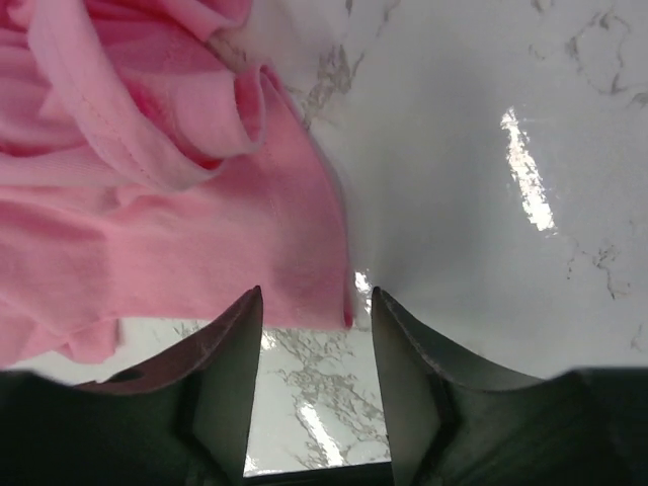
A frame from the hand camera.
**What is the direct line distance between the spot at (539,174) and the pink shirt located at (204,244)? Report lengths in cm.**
About 12.2 centimetres

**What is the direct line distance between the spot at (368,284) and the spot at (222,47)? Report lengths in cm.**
About 9.9 centimetres

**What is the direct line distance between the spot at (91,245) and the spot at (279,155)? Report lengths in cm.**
About 9.4 centimetres

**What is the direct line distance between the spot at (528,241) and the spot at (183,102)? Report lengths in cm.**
About 11.4 centimetres

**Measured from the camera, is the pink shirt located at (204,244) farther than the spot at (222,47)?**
Yes

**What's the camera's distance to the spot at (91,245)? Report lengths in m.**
About 0.167 metres

